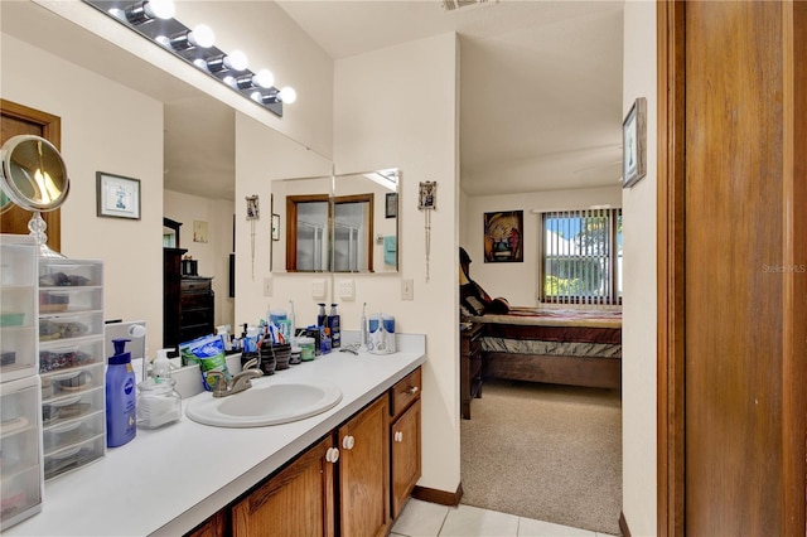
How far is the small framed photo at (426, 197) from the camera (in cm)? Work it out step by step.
Endpoints: (427, 180), (426, 209)
Physical size ≈ 16.1 cm
Apparent size = √((427 - 426)² + (209 - 180)²) = 29 px
Focal length ≈ 380 px
Depth = focal length · physical size / apparent size = 380 · 16.1 / 29 = 211.0 cm
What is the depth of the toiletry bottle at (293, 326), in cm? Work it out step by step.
Endpoints: (292, 300), (293, 346)
Physical size ≈ 25.1 cm
Apparent size = √((293 - 292)² + (346 - 300)²) = 46 px
Depth = focal length · physical size / apparent size = 380 · 25.1 / 46 = 207.3 cm
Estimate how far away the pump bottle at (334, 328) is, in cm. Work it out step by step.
Endpoints: (333, 302), (336, 348)
Physical size ≈ 26.5 cm
Apparent size = √((336 - 333)² + (348 - 302)²) = 46 px
Depth = focal length · physical size / apparent size = 380 · 26.5 / 46 = 218.9 cm
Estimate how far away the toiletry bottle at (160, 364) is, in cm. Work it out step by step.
Endpoints: (161, 349), (162, 383)
Physical size ≈ 10.7 cm
Apparent size = √((162 - 161)² + (383 - 349)²) = 34 px
Depth = focal length · physical size / apparent size = 380 · 10.7 / 34 = 119.6 cm
